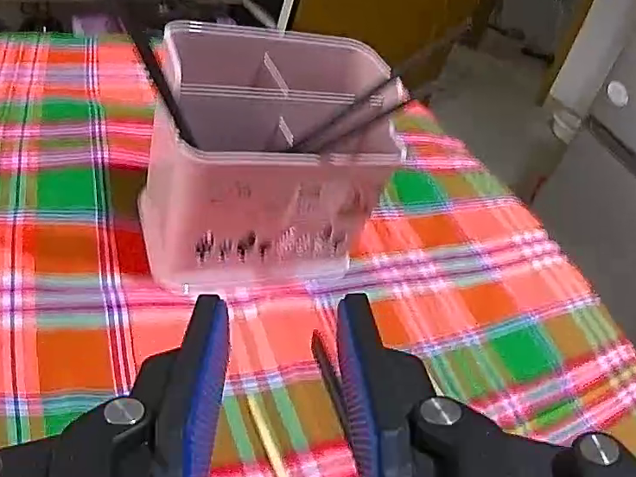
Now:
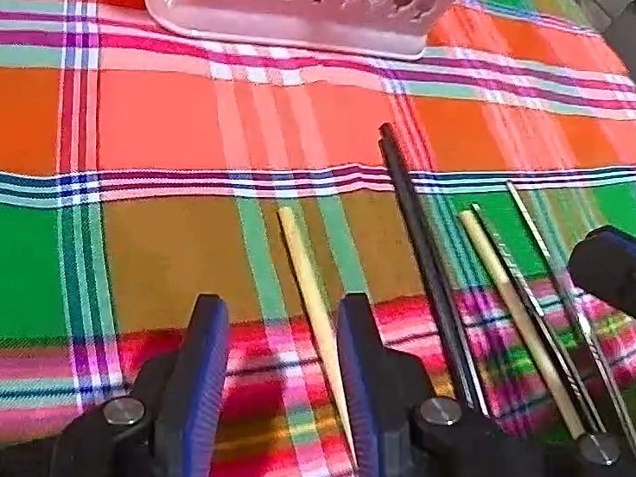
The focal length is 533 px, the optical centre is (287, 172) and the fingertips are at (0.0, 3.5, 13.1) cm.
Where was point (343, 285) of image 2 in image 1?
[290, 440]
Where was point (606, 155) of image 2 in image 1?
[505, 309]
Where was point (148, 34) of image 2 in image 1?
[156, 297]
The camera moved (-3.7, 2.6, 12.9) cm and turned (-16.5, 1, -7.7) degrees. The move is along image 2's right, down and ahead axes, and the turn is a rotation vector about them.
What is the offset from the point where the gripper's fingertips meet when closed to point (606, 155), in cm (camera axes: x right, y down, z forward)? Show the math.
Same point in image 1: (505, 309)
Lens distortion: too large to triangulate
Estimated depth ≈ 28.6 cm
Right of the camera ≈ 19.7 cm
Down from the camera ≈ -1.0 cm
Offset = (right, down, depth) - fingertips = (19.7, -1.0, 28.6) - (0.0, 3.5, 13.1) = (19.7, -4.5, 15.5) cm
Between the fingers? no
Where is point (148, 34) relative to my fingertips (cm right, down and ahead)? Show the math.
Same point in image 1: (156, 297)
Lens distortion: too large to triangulate
Estimated depth ≈ 20.1 cm
Right of the camera ≈ -5.5 cm
Down from the camera ≈ -5.4 cm
Offset = (right, down, depth) - fingertips = (-5.5, -5.4, 20.1) - (0.0, 3.5, 13.1) = (-5.5, -8.9, 7.0) cm
Between the fingers? no
